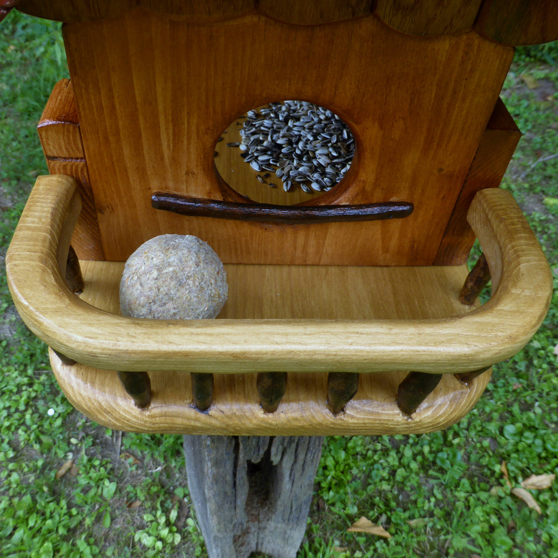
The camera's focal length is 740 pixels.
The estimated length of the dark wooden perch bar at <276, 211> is one hundred fifty-three millimetres.
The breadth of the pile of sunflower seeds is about eighty-eight millimetres.
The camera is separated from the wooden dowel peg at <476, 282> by four hundred forty-one millimetres.
